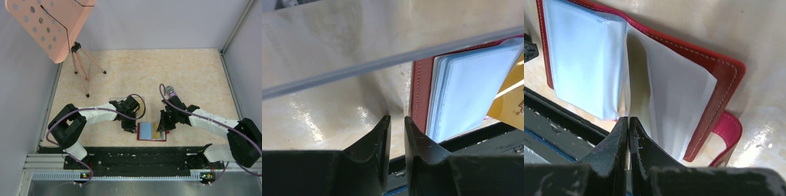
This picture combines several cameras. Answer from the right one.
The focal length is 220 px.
Between the open red stitched card holder at (725, 73) and the point at (601, 164), the one lying at greater depth is the open red stitched card holder at (725, 73).
The segment joining the point at (601, 164) and the open red stitched card holder at (725, 73) has a length of 0.087 m.
The distance from the camera to the point at (755, 160) is 0.161 m.
The camera is separated from the point at (597, 7) by 0.141 m.
